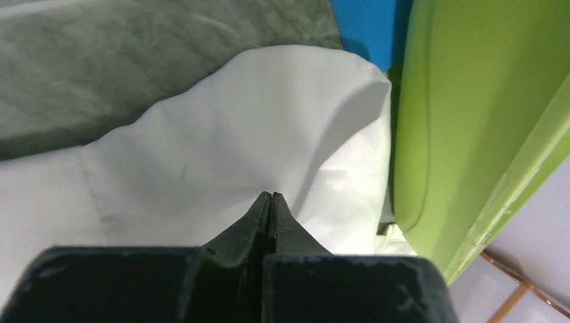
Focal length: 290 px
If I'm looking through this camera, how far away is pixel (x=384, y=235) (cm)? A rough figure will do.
approx. 30 centimeters
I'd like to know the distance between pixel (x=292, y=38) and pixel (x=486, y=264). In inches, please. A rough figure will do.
approx. 37 inches
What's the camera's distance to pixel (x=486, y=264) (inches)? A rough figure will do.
approx. 32 inches
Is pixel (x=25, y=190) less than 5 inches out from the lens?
yes
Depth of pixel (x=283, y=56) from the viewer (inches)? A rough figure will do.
approx. 5 inches
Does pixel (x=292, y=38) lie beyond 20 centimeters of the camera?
no
